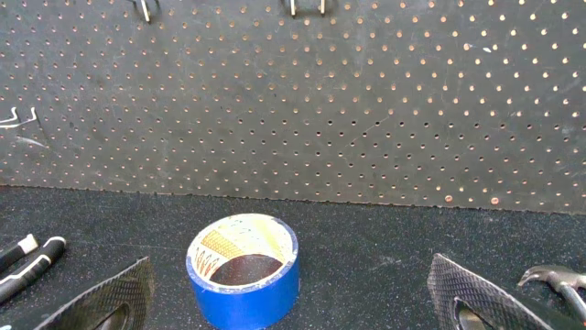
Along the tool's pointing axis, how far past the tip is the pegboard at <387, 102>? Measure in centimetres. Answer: 24.0 cm from the fingertips.
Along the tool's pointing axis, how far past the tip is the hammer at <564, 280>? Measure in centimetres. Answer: 10.9 cm from the fingertips.
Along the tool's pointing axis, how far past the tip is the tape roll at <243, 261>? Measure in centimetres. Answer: 14.5 cm from the fingertips.
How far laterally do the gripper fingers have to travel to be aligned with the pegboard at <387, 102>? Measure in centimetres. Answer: My estimate is 9.7 cm right.
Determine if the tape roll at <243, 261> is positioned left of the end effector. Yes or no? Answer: Yes.
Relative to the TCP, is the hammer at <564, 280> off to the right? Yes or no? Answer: Yes.
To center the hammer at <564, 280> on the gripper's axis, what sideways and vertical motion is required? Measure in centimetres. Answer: You'd move 22.9 cm right and 12.9 cm down.
